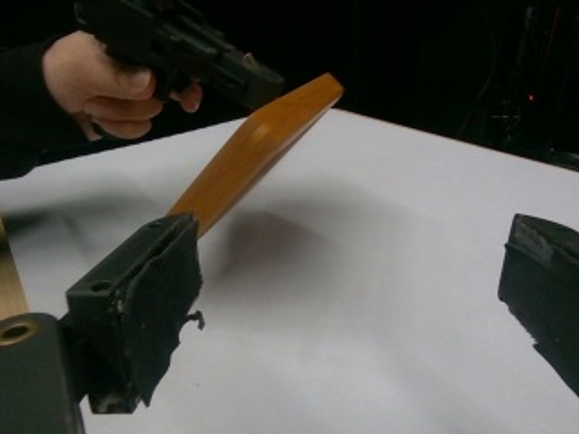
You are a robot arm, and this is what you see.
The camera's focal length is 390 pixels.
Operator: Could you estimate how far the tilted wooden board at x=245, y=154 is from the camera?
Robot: 187 millimetres
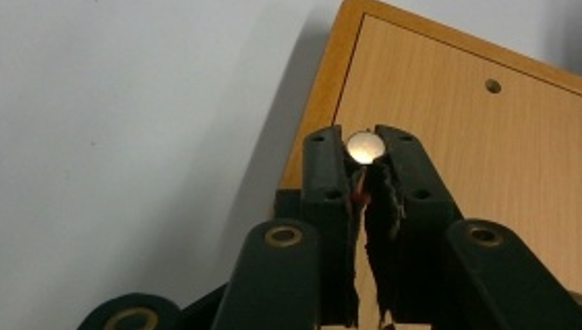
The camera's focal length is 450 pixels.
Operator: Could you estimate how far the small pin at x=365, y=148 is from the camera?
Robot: 88 millimetres
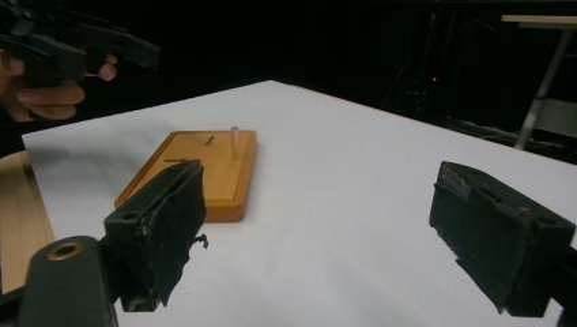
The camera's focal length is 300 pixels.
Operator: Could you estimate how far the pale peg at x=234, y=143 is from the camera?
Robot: 356 millimetres
